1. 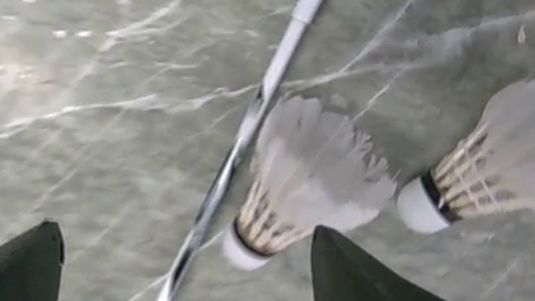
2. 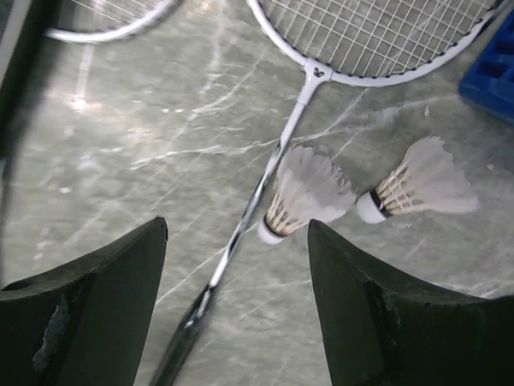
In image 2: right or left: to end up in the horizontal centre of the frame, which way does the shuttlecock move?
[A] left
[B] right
A
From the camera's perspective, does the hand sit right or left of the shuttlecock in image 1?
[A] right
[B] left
B
